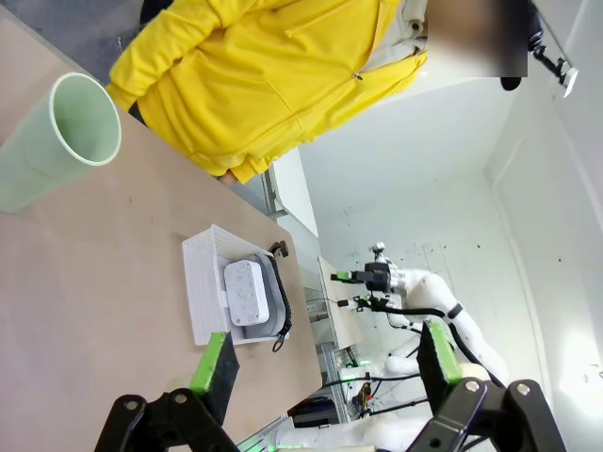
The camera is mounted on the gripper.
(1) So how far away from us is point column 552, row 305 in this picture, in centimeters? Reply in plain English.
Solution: The estimated depth of point column 552, row 305 from the camera is 261.1 centimeters.
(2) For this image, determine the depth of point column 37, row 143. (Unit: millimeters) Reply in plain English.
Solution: In camera coordinates, point column 37, row 143 has a depth of 202 millimeters.
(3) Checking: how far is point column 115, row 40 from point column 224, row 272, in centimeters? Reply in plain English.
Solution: The vector from point column 115, row 40 to point column 224, row 272 has a length of 217.4 centimeters.
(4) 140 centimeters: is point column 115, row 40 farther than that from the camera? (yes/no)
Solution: yes
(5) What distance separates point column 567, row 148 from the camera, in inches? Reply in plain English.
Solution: Looking through the camera, point column 567, row 148 is about 76.5 inches away.
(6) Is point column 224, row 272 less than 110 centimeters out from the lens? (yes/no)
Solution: yes
